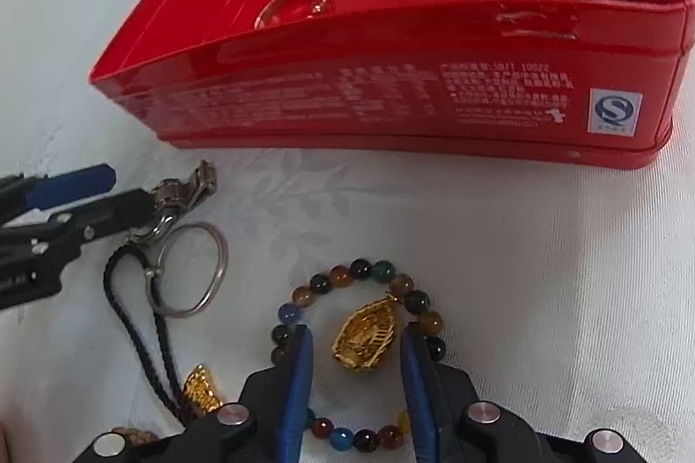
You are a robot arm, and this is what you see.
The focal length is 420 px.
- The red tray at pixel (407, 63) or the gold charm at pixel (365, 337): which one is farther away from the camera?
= gold charm
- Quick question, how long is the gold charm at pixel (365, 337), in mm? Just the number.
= 27
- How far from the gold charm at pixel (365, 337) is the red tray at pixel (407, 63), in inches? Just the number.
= 3.3
